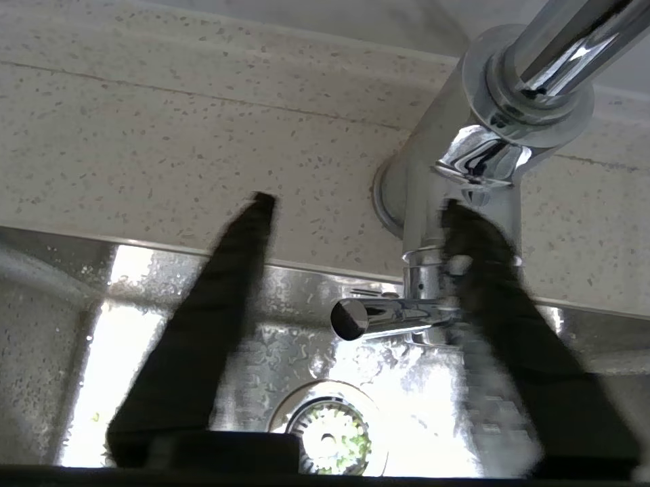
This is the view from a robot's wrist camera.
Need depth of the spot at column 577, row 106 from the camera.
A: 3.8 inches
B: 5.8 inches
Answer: B
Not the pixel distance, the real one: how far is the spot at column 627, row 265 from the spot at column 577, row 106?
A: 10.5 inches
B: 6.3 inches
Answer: B
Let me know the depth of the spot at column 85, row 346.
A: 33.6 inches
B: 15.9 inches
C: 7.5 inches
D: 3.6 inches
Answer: B
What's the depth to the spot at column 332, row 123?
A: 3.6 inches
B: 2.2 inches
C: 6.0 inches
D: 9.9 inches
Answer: D
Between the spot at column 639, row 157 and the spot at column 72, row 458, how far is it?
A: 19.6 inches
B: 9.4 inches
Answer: A
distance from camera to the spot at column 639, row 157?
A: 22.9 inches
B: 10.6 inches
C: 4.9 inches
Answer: B
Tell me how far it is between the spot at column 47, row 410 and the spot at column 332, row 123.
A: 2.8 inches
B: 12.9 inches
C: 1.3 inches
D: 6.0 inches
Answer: B
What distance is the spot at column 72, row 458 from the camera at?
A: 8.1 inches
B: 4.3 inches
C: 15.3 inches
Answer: C
